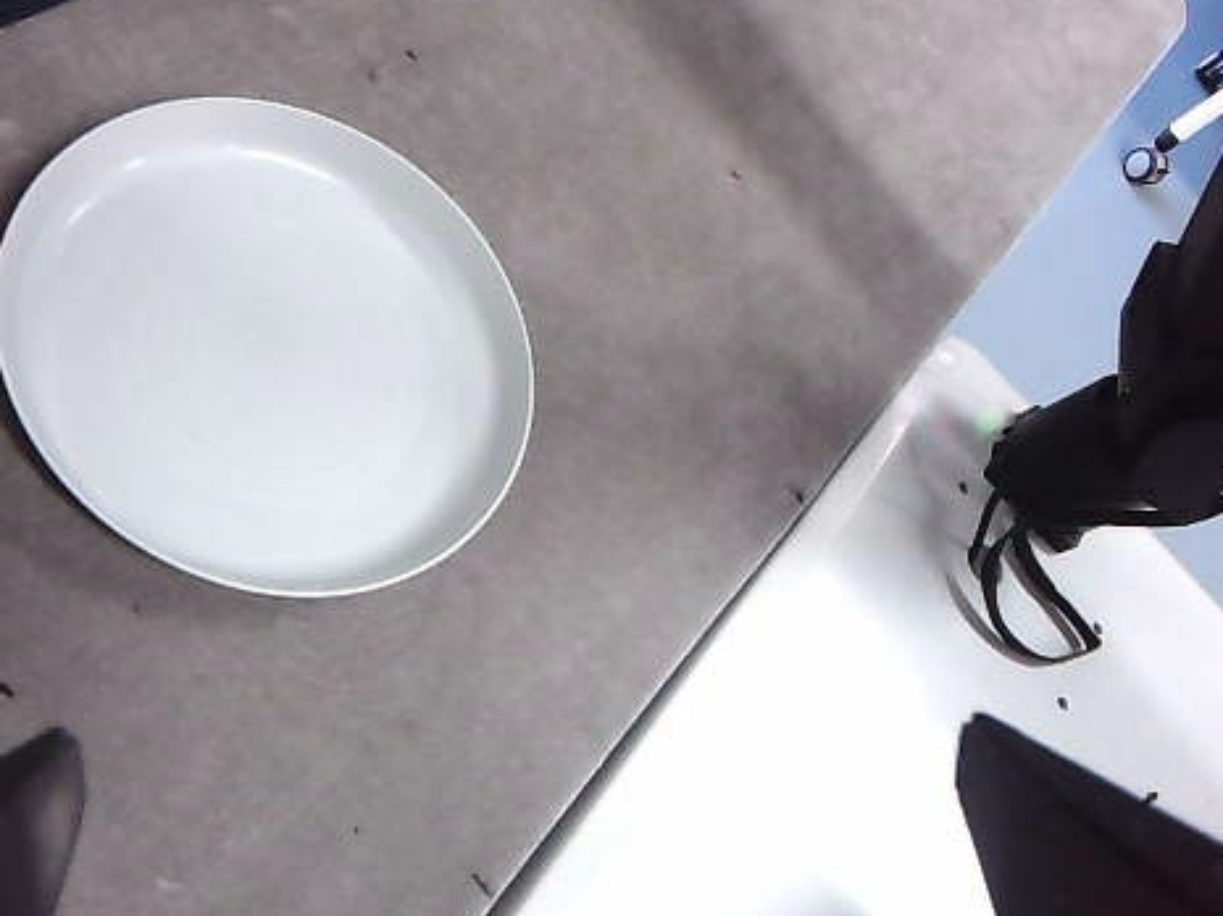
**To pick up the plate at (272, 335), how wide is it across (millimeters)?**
188 millimeters

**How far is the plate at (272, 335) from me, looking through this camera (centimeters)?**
42.3 centimeters

